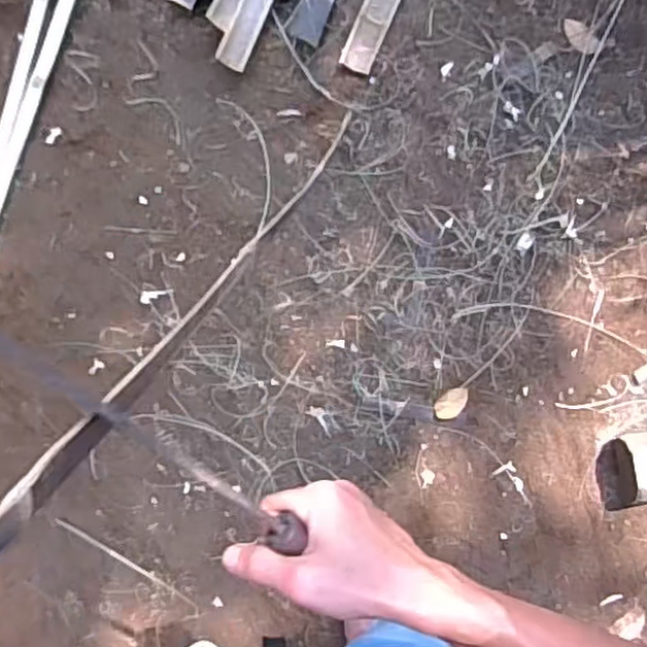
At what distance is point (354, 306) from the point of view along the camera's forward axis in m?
1.520

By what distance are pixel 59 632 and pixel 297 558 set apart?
3.953 feet

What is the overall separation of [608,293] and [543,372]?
230 millimetres

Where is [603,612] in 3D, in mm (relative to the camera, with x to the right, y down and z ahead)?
(567, 585, 1340)

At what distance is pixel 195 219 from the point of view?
1.593 m

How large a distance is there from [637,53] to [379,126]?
598 mm

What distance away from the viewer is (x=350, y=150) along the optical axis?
159.7 centimetres

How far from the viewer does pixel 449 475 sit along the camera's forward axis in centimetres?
142.8

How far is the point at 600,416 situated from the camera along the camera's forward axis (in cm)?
143.7

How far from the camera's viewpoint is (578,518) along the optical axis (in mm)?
1392

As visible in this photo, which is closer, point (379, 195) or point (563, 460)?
point (563, 460)

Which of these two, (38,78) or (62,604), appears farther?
(38,78)

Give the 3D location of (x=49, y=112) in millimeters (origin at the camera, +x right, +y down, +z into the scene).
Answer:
(-549, -418, 1670)

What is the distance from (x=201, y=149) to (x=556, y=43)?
2.630 feet

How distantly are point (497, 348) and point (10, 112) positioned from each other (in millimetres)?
1120

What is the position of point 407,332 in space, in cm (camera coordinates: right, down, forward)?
(18.1, 2.6, 149.0)

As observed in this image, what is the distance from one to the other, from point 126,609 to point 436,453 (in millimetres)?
683

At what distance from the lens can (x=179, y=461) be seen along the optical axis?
148.0cm

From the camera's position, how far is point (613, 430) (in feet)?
4.695

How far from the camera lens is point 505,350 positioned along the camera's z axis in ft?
4.841
